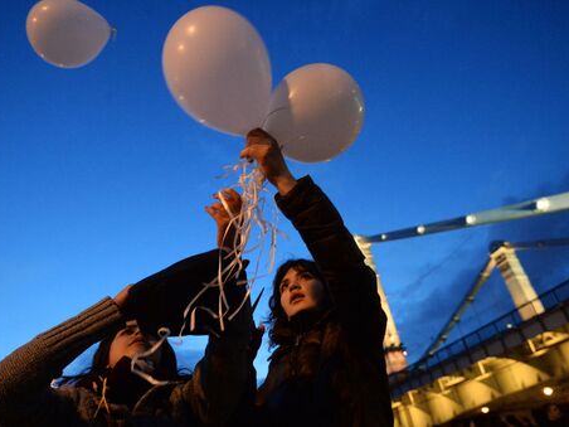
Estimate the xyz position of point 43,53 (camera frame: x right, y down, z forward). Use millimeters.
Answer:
(-1857, -1231, 3116)

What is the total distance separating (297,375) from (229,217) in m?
0.84

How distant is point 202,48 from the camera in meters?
2.07

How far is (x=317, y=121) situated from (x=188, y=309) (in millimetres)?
1234

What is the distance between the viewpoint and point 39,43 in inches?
119

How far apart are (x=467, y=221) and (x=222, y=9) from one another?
45407 mm

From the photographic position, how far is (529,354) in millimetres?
15788

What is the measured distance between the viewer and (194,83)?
2.11m

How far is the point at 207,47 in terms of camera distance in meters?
2.06

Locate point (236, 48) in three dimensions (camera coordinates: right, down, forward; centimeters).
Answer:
(-24, -82, 207)

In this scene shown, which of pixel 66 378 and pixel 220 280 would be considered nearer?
pixel 220 280

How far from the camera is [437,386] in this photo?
1938cm

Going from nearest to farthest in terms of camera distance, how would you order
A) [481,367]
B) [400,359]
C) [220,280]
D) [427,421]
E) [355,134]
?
[220,280]
[355,134]
[481,367]
[427,421]
[400,359]

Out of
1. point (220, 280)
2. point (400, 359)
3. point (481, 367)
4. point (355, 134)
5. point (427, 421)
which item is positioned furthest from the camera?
point (400, 359)

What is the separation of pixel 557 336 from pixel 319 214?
1669cm

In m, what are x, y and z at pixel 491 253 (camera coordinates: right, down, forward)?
(20.66, 4.03, 42.86)

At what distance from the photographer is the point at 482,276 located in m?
55.8

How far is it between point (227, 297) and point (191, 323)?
0.80 feet

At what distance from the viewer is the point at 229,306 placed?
1.78 meters

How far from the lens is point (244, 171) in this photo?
1.98 m

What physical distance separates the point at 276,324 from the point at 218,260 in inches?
40.7

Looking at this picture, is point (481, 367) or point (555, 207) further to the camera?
point (555, 207)

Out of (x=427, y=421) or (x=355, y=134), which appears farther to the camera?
(x=427, y=421)
